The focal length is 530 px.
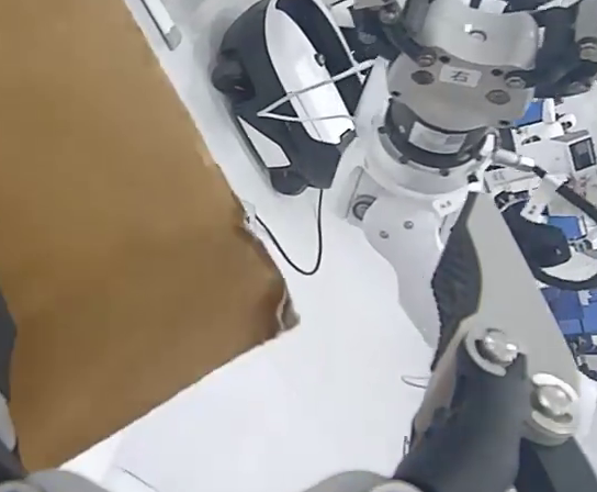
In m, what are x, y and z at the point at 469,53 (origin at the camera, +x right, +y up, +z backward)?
(0.086, 0.097, -0.271)

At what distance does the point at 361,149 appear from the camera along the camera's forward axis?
38.0 centimetres

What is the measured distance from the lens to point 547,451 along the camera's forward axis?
87 mm

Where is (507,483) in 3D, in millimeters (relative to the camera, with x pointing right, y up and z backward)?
(26, -30, -76)

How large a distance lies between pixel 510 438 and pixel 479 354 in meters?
0.01

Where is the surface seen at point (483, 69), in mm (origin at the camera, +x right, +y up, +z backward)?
(93, 89, -273)

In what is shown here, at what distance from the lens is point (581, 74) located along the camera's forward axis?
0.27 m

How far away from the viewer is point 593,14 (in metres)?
0.24

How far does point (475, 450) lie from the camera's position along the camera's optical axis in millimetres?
75

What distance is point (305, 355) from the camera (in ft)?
6.61

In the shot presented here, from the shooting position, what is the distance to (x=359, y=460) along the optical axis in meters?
2.15

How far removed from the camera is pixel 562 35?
0.848 feet

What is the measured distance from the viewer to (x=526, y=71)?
0.877 ft
